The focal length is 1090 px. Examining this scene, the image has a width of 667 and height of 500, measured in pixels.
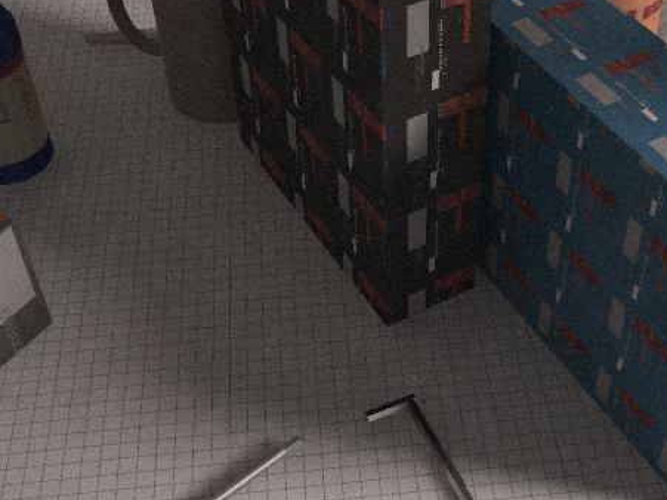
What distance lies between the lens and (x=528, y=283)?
22.52 inches

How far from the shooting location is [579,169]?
48.5cm

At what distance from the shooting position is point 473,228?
57.8 centimetres

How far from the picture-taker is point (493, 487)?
0.520 m

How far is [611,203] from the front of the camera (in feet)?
1.541

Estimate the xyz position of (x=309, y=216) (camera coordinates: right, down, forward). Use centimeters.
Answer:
(-1.4, -2.0, 64.5)

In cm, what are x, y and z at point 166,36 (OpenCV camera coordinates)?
(-10.4, -13.4, 69.6)

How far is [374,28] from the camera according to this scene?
1.524ft

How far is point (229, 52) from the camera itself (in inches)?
26.13

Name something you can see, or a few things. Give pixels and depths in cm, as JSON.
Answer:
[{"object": "hex key", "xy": [431, 441], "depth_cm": 53.4}]

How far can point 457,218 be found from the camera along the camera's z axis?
1.855 ft
